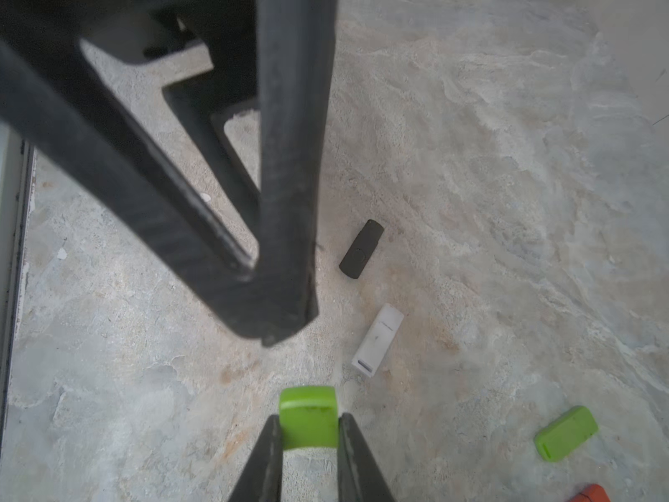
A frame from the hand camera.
To grasp the white drive at 378,339, the jaws have to slide right.
The approach-axis offset between the TCP and the black drive at 361,254 is 159 millimetres.
The sideways correction needed to align the end effector with the black drive at 361,254 is 43 millimetres to the right.
